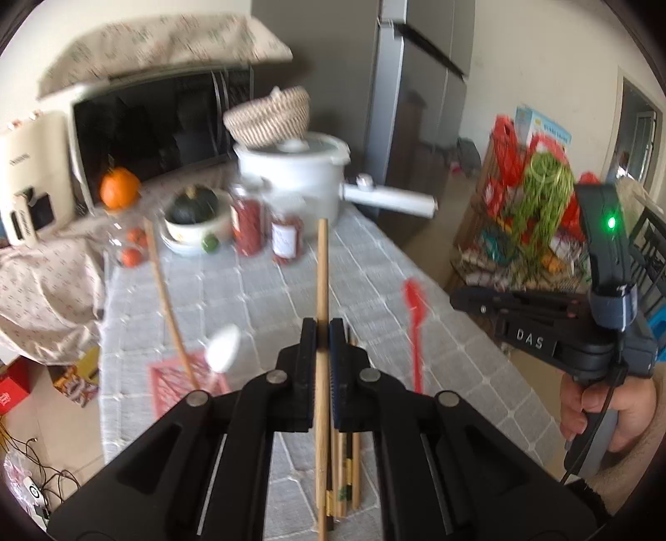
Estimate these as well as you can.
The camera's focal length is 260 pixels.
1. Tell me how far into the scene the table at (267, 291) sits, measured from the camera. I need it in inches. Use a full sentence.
From the viewpoint of this photo, the table at (267, 291) is 16.3 inches away.
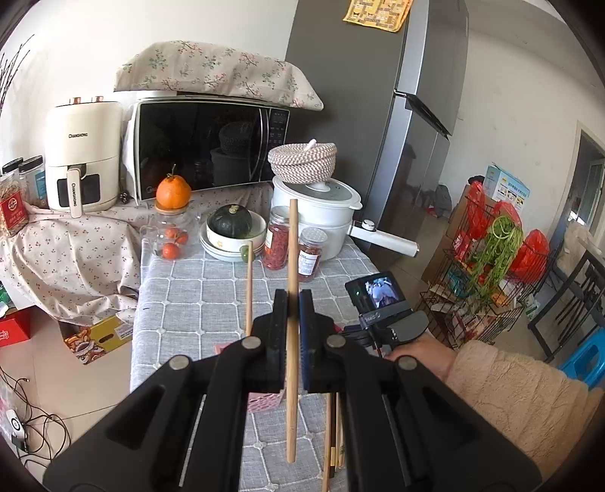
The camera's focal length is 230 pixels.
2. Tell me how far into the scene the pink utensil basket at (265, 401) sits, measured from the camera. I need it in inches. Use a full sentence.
From the viewpoint of this photo, the pink utensil basket at (265, 401) is 9.8 inches away.
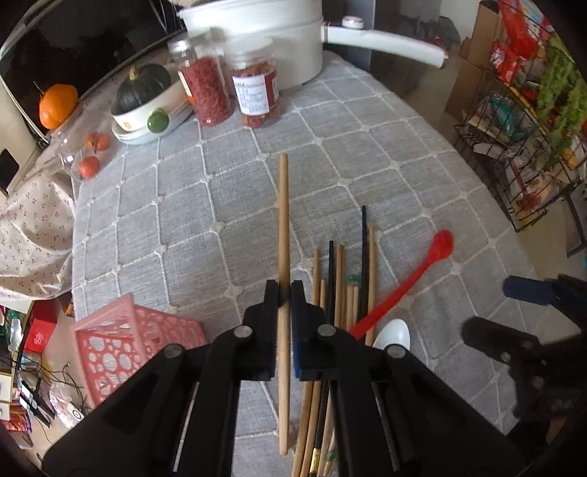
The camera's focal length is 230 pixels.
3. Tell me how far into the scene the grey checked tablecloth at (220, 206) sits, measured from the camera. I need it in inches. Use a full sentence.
From the viewpoint of this photo, the grey checked tablecloth at (220, 206) is 9.4 inches away.
